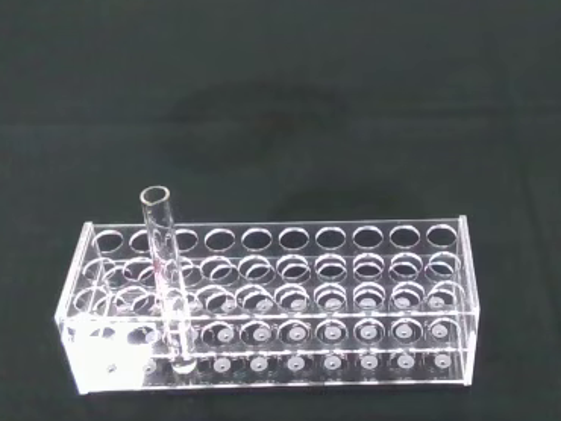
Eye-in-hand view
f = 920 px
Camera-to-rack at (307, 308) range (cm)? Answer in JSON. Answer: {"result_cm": 59.8}
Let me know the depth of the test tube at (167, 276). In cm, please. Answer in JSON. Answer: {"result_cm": 56.1}
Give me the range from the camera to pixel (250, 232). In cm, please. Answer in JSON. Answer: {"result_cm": 61.5}
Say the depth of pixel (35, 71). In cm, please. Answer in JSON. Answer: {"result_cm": 87.6}
